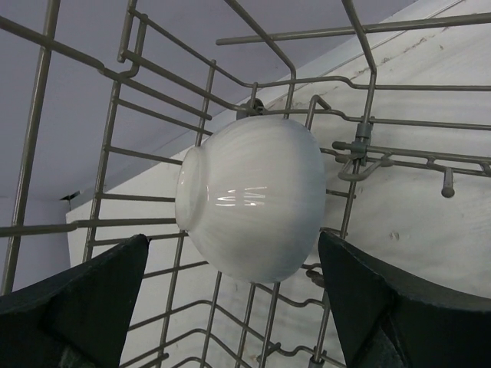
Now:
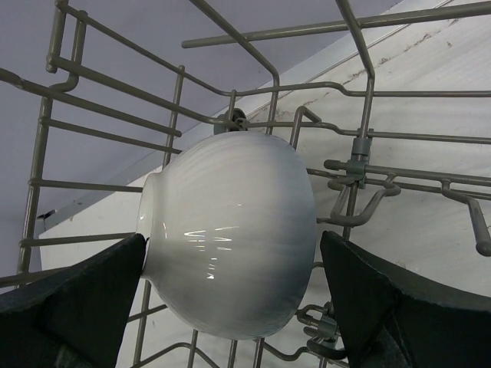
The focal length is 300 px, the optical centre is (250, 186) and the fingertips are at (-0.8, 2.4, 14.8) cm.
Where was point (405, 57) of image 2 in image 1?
[404, 57]
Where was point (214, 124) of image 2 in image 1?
[237, 111]
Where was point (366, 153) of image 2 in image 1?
[367, 136]
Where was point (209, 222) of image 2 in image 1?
[239, 185]
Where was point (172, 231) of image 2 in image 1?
[208, 193]
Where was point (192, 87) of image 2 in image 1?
[221, 79]
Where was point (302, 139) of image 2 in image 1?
[314, 126]
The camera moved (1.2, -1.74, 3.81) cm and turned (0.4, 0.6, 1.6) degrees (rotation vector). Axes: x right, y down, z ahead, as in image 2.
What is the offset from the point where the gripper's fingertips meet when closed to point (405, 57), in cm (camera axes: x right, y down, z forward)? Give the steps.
Same point in image 1: (404, 57)
Lens distortion: small, but there's too little parallax to triangulate reliably
Depth by eye ~ 20.9 cm
Right of the camera ~ 10.9 cm
Down from the camera ~ -9.1 cm
Offset = (right, down, depth) - fingertips = (10.9, -9.1, 20.9) - (-0.8, 2.4, 14.8) = (11.7, -11.5, 6.1) cm
Is that point where the fingertips would close? no
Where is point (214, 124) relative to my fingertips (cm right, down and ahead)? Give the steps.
Same point in image 1: (237, 111)
Lens distortion: small
Without the rotation = (237, 111) rotated by (-0.4, -0.6, -1.6) degrees = (232, 114)
Shift in x = 232 - 214 = 18 px
Pixels from centre = 232 - 250 = -18 px
Depth = (focal length * move right - pixels from centre * move ahead) / shift = (300 * 1.2 - (-18) * 3.81) / 18 = (360 - (-68.58)) / 18 = 428.58 / 18 = 23.8 cm
Right of the camera = (x - centre x) * depth / focal length = (214 - 250) * 23.8 / 300 = -2.9 cm
Down from the camera = (y - centre y) * depth / focal length = (124 - 186) * 23.8 / 300 = -4.9 cm
Offset = (right, down, depth) - fingertips = (-2.9, -4.9, 23.8) - (-0.8, 2.4, 14.8) = (-2.1, -7.3, 9.0) cm
Is that point where the fingertips would close? no
